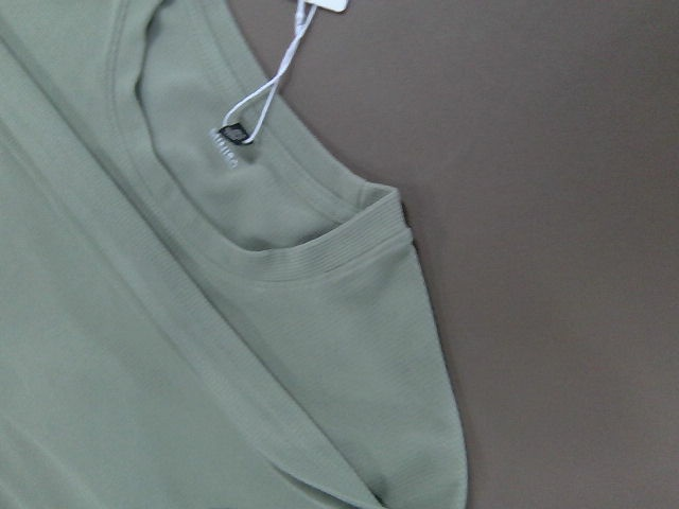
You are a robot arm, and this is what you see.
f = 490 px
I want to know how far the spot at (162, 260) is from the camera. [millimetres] 289 mm
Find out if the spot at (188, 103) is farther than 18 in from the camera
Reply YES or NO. NO
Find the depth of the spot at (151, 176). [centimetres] 28.6 cm
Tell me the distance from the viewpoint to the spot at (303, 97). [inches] 10.1 in
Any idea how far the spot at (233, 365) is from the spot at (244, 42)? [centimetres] 17.6 cm
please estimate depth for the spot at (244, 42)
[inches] 10.3 in
